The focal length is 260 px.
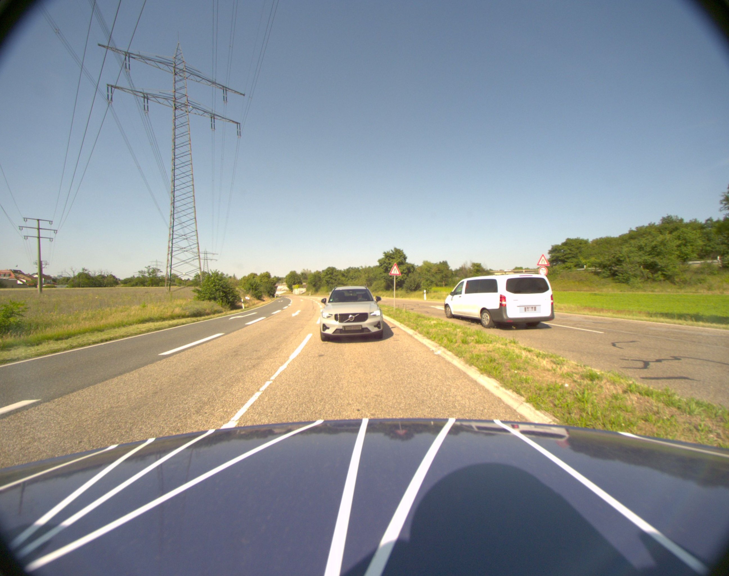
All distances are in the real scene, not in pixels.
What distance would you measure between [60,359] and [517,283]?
1304cm

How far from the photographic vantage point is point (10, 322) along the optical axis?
32.1 feet

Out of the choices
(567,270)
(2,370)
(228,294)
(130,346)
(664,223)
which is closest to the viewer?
(2,370)

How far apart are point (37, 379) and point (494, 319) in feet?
37.7

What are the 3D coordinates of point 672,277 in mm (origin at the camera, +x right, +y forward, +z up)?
(45938, 38397, 1992)

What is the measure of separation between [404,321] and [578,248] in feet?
312

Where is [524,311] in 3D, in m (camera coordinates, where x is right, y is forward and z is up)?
(4.34, 7.02, -0.56)

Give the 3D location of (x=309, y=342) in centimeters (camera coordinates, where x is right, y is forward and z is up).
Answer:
(-182, 824, -165)

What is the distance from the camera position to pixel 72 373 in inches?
222

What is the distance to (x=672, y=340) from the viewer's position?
22.5 ft

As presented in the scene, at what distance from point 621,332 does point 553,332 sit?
2326 millimetres

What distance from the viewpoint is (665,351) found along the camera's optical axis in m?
5.89

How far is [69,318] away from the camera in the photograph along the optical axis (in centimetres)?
1398

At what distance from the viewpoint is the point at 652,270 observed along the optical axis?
4201 centimetres

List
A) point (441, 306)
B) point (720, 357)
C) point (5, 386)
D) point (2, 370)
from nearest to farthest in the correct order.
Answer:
point (5, 386), point (720, 357), point (2, 370), point (441, 306)

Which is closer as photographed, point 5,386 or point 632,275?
point 5,386

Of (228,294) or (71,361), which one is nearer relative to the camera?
(71,361)

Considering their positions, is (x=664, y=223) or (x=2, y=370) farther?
(x=664, y=223)

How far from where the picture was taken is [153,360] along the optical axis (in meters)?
6.60

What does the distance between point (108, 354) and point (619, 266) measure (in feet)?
197

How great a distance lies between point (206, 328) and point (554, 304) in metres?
14.0

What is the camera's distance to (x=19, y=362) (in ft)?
22.0

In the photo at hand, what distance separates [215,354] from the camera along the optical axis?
7.01 metres
